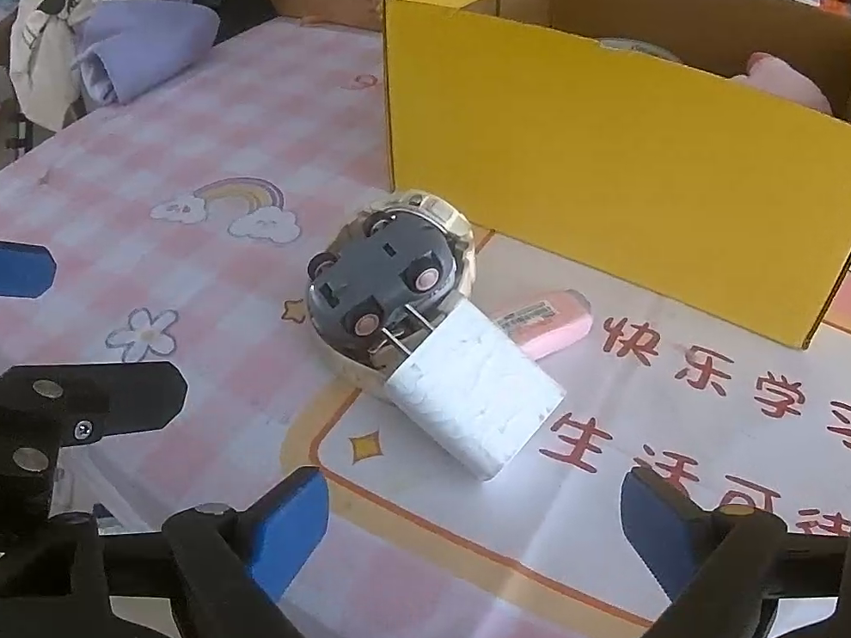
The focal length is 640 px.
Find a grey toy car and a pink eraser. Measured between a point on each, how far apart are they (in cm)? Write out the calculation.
Grey toy car: at (386, 270), depth ~ 25.4 cm
Pink eraser: at (549, 313), depth ~ 27.7 cm
Difference across the image ~ 7.0 cm
Depth difference = 27.7 - 25.4 = 2.3 cm
Distance = sqrt(difference across the image**2 + depth difference**2) = sqrt(7.0**2 + 2.3**2) = 7.4 cm
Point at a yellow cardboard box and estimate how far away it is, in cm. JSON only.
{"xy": [622, 158], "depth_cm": 27.2}
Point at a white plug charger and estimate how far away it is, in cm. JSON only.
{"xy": [472, 403], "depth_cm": 22.1}
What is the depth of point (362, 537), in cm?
21.8
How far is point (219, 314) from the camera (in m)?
0.293
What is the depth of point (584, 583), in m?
0.208
